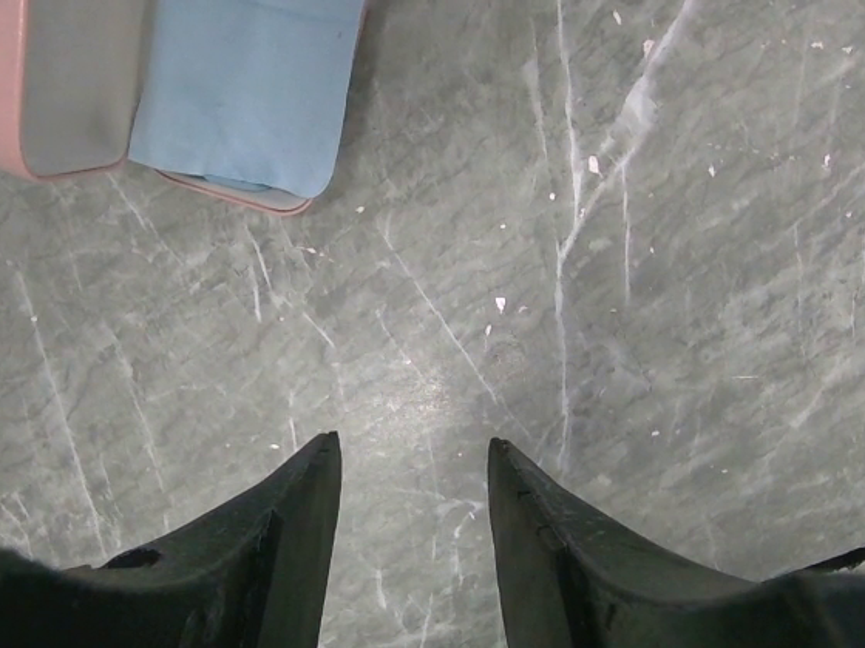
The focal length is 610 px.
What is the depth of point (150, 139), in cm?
21.7
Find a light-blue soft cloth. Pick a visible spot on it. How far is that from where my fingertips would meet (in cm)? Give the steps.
Where the fingertips would meet: pixel (423, 450), depth ≈ 14.9 cm
Light-blue soft cloth: pixel (246, 81), depth ≈ 22.7 cm
Ahead = object depth − fingertip depth = 22.7 − 14.9 = 7.8 cm
Right of the fingertips ≈ -6.6 cm
Down from the fingertips ≈ -13.0 cm
Total distance = √(ahead² + right² + down²) = √(7.8² + (-6.6)² + (-13.0)²) = 16.5 cm
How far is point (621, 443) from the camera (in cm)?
29.4
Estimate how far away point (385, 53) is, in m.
0.226
